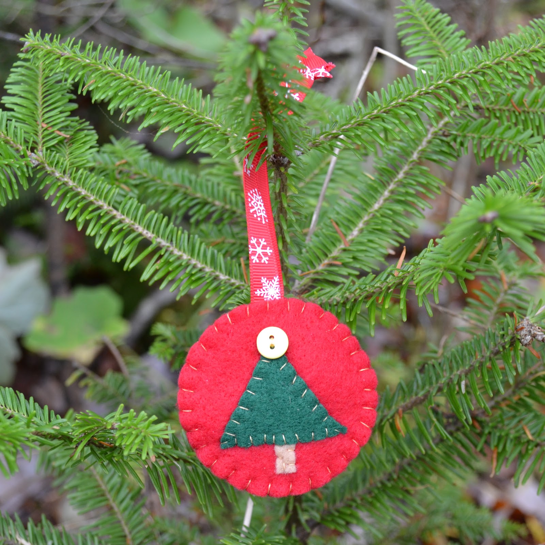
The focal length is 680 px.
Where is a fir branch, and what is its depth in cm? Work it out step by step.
Position in the image: (133, 89)
Endpoints: (27, 37), (234, 137)
Size in the image = √((234 - 27)² + (137 - 37)²) = 230 px
Real size ≈ 8.7 cm
Depth = focal length · real size / size in the image = 680 · 8.7 / 230 = 25.7 cm
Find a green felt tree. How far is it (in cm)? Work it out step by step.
Position in the image: (278, 410)
Endpoints: (233, 412), (326, 408)
Size in the image = √((326 - 233)² + (412 - 408)²) = 93 px
Real size ≈ 3.4 cm
Depth = focal length · real size / size in the image = 680 · 3.4 / 93 = 24.9 cm
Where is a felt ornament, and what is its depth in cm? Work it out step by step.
Position in the image: (276, 372)
Endpoints: (276, 496), (305, 51)
Size in the image = √((305 - 276)² + (496 - 51)²) = 446 px
Real size ≈ 16.3 cm
Depth = focal length · real size / size in the image = 680 · 16.3 / 446 = 24.9 cm
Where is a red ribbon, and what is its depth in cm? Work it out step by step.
Position in the image: (262, 202)
Endpoints: (251, 300), (308, 49)
Size in the image = √((308 - 251)² + (300 - 49)²) = 257 px
Real size ≈ 9.9 cm
Depth = focal length · real size / size in the image = 680 · 9.9 / 257 = 26.2 cm
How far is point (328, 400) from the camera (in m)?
0.251
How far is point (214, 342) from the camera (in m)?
0.251
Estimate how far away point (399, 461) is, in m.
0.305
